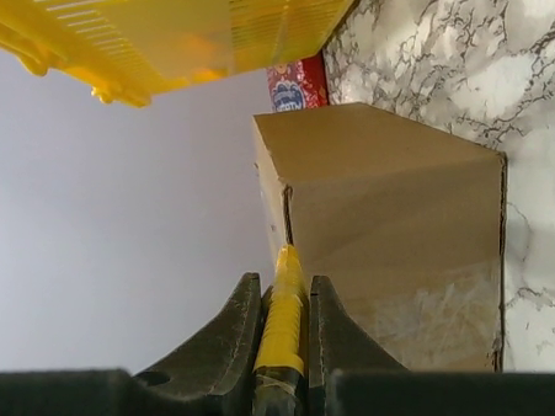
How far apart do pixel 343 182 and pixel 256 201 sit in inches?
28.00

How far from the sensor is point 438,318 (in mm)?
233

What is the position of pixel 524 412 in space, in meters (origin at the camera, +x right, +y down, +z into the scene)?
(0.017, 0.014, 0.031)

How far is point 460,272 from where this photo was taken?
0.228m

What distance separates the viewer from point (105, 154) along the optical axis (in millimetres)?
881

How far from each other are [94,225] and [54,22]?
2.164ft

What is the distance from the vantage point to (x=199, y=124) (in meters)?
0.887

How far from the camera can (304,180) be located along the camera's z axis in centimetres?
20.5

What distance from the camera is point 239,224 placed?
3.006ft

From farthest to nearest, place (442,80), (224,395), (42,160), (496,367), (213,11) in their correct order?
(42,160) > (213,11) > (442,80) > (496,367) > (224,395)

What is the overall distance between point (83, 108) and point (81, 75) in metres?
0.533

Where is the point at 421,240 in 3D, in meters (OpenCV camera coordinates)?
(0.067, 0.015, 0.219)

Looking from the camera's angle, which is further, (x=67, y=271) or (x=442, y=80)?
(x=67, y=271)

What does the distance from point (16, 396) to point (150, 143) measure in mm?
885

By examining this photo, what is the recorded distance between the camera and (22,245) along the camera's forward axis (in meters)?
0.887

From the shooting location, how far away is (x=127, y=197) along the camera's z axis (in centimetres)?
89.3

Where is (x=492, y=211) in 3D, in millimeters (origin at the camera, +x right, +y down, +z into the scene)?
(101, 1, 220)

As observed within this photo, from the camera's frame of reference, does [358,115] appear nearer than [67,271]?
Yes

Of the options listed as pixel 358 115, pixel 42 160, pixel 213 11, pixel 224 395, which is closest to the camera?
pixel 224 395

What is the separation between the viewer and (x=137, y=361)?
3.065ft

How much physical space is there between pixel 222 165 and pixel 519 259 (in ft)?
2.374

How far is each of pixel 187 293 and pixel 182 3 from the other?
69.5 centimetres

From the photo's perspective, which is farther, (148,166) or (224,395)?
(148,166)
